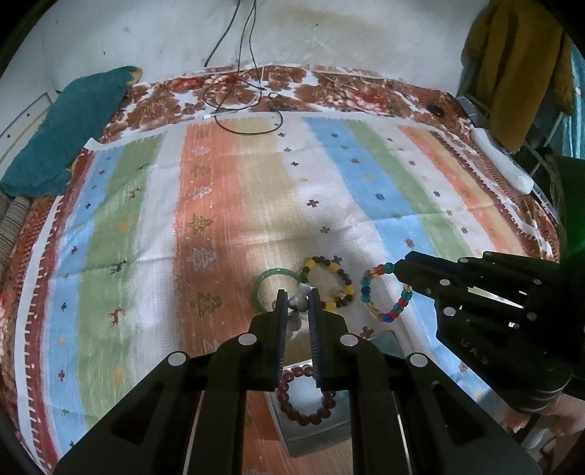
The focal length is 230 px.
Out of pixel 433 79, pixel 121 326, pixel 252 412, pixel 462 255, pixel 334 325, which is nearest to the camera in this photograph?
pixel 334 325

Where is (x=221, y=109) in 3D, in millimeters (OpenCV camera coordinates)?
(-209, -374, 565)

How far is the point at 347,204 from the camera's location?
392mm

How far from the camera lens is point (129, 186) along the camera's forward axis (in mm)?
367

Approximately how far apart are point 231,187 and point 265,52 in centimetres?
69.5

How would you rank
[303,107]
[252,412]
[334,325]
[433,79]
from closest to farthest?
[334,325] < [252,412] < [303,107] < [433,79]

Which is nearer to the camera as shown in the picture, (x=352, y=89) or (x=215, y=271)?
(x=215, y=271)

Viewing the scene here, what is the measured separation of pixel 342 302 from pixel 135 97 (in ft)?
3.018

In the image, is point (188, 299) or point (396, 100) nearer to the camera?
point (188, 299)

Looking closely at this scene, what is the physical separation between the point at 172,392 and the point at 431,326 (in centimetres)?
33.3

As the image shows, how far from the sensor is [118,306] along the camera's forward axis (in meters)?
0.236

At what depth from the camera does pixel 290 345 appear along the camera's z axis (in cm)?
24.9

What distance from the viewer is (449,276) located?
11.8 centimetres

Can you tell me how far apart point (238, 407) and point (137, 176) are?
1.609 feet

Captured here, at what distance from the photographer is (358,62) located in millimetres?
754

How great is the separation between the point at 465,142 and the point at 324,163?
0.807 metres

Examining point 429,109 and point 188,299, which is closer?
point 188,299

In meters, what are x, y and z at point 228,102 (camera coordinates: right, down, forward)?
(-0.198, -0.413, 0.588)

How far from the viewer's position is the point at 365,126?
2.002 feet

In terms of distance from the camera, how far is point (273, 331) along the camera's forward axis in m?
0.087

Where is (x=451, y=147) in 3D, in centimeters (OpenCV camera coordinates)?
(60.4, -34.8, 66.4)

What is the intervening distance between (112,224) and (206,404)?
1.330 feet

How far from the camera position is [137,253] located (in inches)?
11.32
